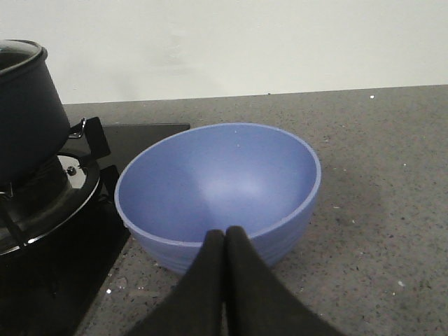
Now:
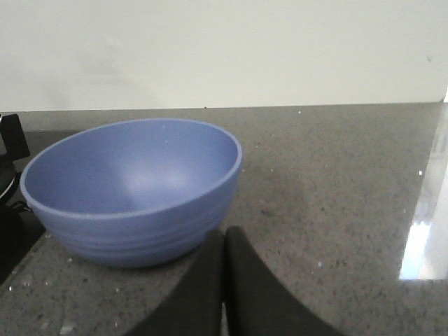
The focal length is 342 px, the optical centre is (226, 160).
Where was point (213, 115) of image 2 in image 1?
[277, 103]
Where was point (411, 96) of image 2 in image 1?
out of view
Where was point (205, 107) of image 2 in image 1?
[269, 93]
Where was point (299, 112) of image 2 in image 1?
[372, 97]
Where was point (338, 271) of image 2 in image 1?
[422, 293]
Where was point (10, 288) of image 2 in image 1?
[109, 291]
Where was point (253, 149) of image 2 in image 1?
[322, 144]
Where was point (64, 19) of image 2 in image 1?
[130, 12]
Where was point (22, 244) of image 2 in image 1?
[114, 247]
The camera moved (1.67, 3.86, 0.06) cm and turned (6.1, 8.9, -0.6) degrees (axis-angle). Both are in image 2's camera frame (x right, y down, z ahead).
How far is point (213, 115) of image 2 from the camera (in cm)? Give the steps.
In image 1: (277, 103)
Lens distortion: small
Corrected for the turn = (277, 103) rotated by (-6.1, -8.9, 0.6) degrees = (224, 141)
Parallax in y = 141 − 115 = 26 px
Pixels from centre = 141 − 160 = -19 px
Depth = (focal length × move down − pixels from centre × move ahead) / parallax = (342 × 3.86 − (-19) × 0.06) / 26 = (1320.12 − (-1.14)) / 26 = 1321.26 / 26 = 50.8 cm
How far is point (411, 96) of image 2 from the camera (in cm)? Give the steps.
In image 1: out of view, so can't triangulate
Depth by eye ≈ 55.2 cm
